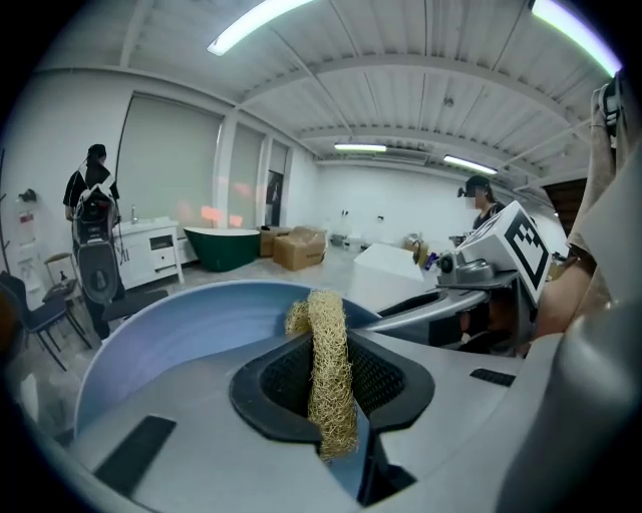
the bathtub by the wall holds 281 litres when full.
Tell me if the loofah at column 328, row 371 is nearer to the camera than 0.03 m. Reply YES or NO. NO
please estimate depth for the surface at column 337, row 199 4.65 m
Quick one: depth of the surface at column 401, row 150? 2.88 m
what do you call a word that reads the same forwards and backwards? it's called a palindrome, like 'level'.
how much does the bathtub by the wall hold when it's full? 281 litres
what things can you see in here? there's a scratchy fibre scrubber in the gripper, a big rounded basin-like thing, a bathtub, cardboard boxes, a chair, a white cabinet, ceiling lights and some people.
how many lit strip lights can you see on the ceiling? four lights
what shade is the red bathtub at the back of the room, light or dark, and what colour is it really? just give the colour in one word green
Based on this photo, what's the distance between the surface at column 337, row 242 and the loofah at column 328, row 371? 4.57 m
